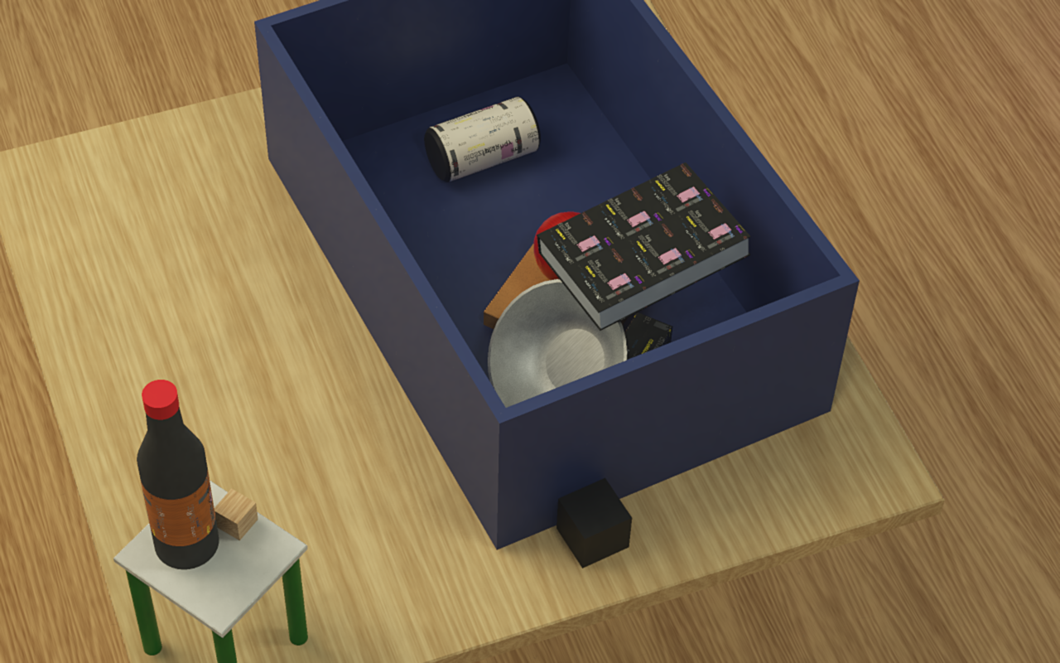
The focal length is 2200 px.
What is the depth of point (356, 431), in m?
2.326
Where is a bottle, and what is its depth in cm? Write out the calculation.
Pixel: (175, 482)
Opposite edges: (141, 480), (207, 468)
Size in the image = √((207 − 141)² + (480 − 468)²) = 67 px
True size ≈ 5.8 cm
Depth = focal length × true size ÷ size in the image = 2200 × 5.8 ÷ 67 = 190.4 cm
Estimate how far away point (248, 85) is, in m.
3.499
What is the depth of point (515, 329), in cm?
232.4
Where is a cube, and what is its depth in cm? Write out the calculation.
Pixel: (235, 514)
Opposite edges: (225, 532), (245, 497)
Size in the image = √((245 − 225)² + (532 − 497)²) = 40 px
True size ≈ 3.8 cm
Depth = focal length × true size ÷ size in the image = 2200 × 3.8 ÷ 40 = 209.0 cm
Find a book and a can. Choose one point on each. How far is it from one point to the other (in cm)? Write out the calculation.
Book: at (643, 245), depth ≈ 225.5 cm
Can: at (482, 139), depth ≈ 250.8 cm
Gap across the image ≈ 21.6 cm
Depth gap = 250.8 − 225.5 = 25.3 cm
Straight-line distance = √(gap across the image² + depth gap²) = √(21.6² + 25.3²) = 33.3 cm
